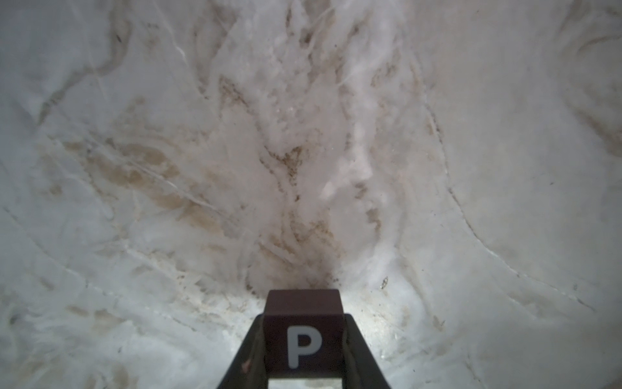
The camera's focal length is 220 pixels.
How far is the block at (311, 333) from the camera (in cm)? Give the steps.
Physical span ≈ 2.9 cm
Edge pixels: (264, 333), (343, 333)
Span in pixels = 343 - 264 = 79 px
Distance = focal length * physical span / span in pixels = 220 * 2.9 / 79 = 8.1 cm
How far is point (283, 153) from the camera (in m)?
0.095
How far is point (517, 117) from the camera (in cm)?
9.3
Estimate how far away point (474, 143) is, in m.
0.095
